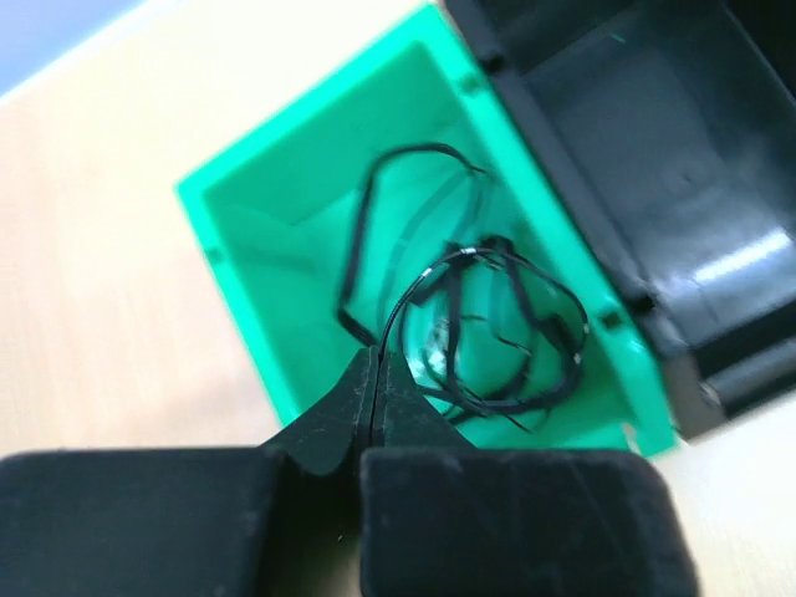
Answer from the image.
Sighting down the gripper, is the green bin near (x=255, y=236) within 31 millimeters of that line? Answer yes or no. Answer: no
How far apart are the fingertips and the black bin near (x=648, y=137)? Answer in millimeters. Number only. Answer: 159
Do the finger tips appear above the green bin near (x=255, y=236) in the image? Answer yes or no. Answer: no
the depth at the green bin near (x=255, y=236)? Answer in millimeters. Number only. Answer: 209
